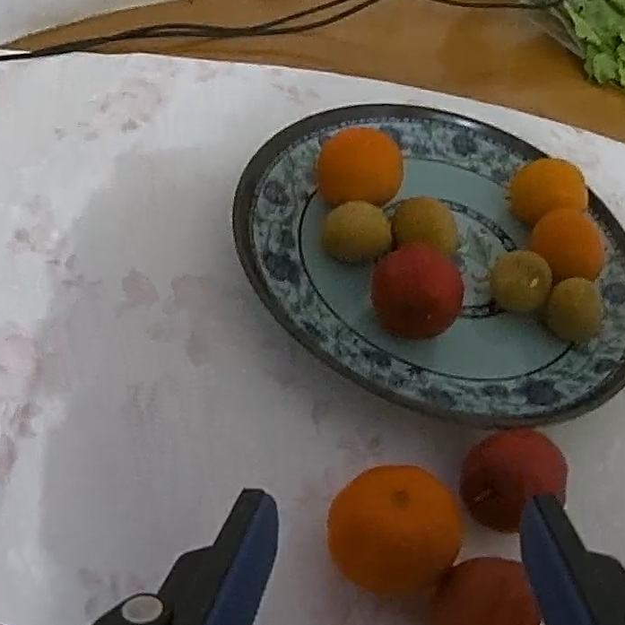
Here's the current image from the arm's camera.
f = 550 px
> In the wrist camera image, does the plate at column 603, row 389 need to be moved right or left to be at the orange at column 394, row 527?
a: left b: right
a
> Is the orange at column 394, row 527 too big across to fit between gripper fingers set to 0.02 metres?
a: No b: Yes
b
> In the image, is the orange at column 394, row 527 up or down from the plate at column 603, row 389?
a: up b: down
b
